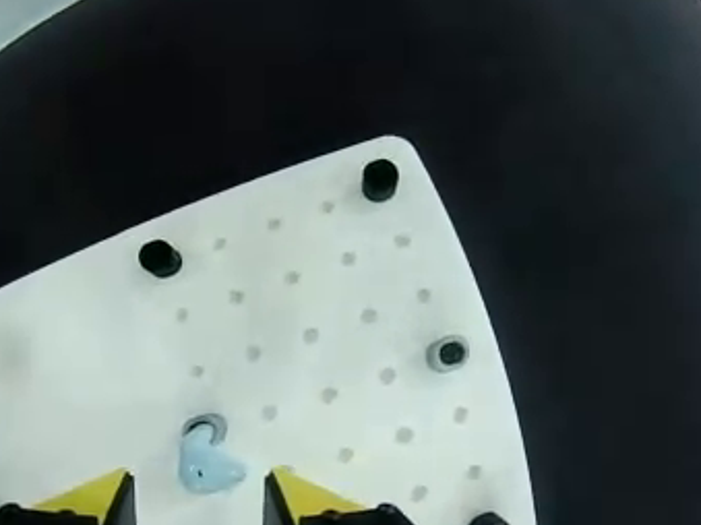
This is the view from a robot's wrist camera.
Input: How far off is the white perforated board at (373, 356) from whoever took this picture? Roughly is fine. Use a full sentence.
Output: The range from the camera to the white perforated board at (373, 356) is 14cm.
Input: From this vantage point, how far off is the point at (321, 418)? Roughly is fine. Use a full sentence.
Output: From where the picture was taken, the point at (321, 418) is about 13cm away.
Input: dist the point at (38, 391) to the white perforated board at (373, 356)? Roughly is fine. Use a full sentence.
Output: A straight line from the point at (38, 391) to the white perforated board at (373, 356) would be 13cm long.
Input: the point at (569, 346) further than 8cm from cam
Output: Yes
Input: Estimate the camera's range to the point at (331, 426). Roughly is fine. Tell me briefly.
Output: Measured from the camera, the point at (331, 426) is 13cm away.
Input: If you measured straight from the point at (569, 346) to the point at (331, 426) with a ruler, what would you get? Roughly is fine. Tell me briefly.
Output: Straight-line distance, the point at (569, 346) to the point at (331, 426): 9cm.
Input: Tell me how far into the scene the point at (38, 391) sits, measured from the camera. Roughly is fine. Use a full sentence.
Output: Relative to the camera, the point at (38, 391) sits at a depth of 13cm.
